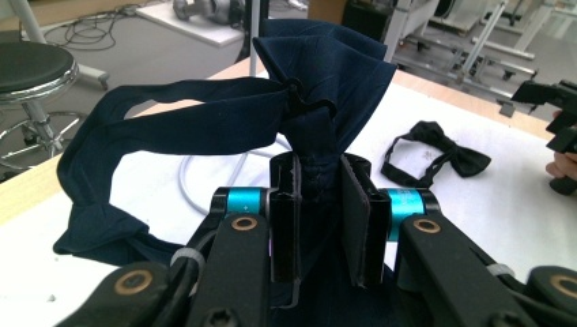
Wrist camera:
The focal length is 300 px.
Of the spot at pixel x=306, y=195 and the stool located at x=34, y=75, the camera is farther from the stool located at x=34, y=75.
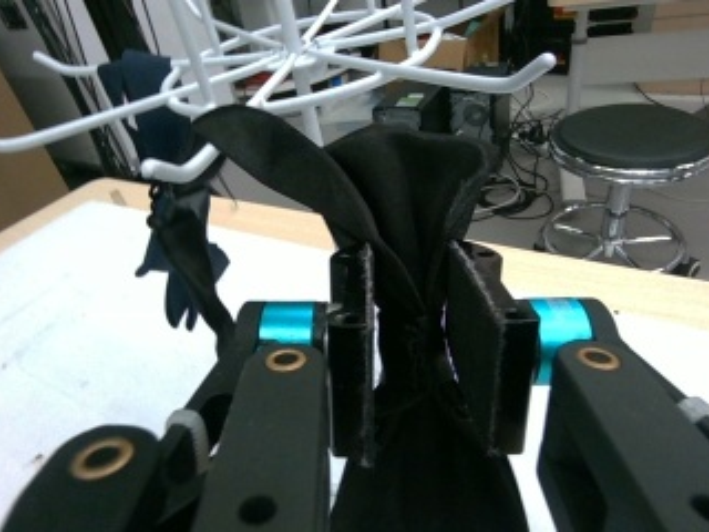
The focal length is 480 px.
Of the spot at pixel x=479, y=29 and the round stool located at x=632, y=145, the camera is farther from the spot at pixel x=479, y=29.
